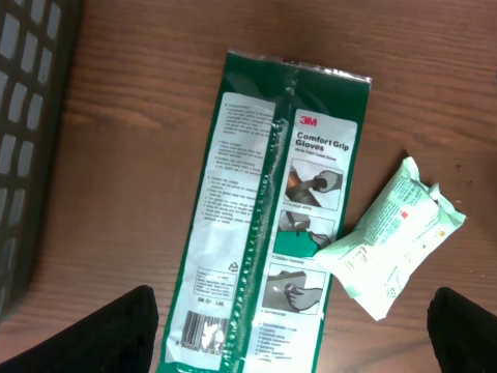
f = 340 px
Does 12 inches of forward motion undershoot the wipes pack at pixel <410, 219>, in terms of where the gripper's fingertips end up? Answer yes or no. No.
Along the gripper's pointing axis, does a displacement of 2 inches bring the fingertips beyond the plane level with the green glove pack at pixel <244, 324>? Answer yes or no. No.
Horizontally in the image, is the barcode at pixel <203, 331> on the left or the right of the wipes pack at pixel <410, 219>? Left.
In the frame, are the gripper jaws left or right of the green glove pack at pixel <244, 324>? Right.
